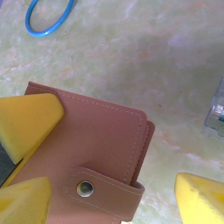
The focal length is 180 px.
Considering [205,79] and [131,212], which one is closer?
[131,212]

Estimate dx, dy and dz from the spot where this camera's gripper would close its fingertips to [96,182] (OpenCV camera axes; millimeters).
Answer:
(-9, 3, 10)

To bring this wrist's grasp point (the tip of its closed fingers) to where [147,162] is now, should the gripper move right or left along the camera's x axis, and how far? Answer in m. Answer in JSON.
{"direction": "right", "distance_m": 0.044}

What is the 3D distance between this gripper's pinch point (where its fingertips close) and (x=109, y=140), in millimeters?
24

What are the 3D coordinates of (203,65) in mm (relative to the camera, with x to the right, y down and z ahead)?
(111, -57, 221)

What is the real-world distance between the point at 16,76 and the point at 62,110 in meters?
0.341

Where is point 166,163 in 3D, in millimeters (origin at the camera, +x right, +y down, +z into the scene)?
(65, 61, 218)

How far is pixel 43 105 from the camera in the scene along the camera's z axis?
9.7cm

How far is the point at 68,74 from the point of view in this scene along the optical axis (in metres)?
0.317

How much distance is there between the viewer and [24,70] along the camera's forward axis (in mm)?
376

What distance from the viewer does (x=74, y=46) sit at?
0.324 meters

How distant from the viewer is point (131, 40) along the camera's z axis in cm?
27.3

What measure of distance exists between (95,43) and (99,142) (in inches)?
9.40

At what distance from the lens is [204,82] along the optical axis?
217 millimetres

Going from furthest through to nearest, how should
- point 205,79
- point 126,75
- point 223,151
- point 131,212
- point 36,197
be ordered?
point 126,75
point 205,79
point 223,151
point 131,212
point 36,197

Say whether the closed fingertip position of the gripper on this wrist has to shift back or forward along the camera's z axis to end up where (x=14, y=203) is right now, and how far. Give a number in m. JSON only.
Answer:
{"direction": "back", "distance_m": 0.028}

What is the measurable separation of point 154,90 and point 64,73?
0.167 meters

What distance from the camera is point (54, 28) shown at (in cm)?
35.1

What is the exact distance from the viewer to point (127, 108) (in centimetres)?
10.7

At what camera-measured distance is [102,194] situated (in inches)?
4.05

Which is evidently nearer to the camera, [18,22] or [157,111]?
[157,111]

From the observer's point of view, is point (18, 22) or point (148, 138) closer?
point (148, 138)

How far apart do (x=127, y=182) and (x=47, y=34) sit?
1.162ft

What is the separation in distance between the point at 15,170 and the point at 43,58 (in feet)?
1.029

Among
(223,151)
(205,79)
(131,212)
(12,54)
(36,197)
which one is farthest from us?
(12,54)

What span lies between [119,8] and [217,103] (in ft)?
0.707

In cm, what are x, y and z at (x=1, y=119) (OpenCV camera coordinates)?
(-5.1, 0.3, 8.3)
